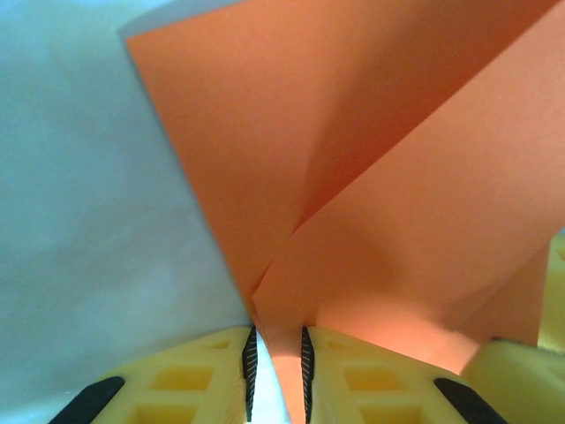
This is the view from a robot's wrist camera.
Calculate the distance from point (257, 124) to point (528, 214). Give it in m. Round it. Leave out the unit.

0.08

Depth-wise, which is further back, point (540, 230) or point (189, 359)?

point (540, 230)

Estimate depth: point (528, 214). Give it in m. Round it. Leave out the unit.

0.09

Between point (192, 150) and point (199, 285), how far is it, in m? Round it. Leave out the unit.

0.03

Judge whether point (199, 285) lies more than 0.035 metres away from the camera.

Yep.

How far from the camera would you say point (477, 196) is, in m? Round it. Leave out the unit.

0.09

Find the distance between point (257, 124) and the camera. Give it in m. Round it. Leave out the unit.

0.07

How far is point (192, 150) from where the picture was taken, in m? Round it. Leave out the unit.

0.06

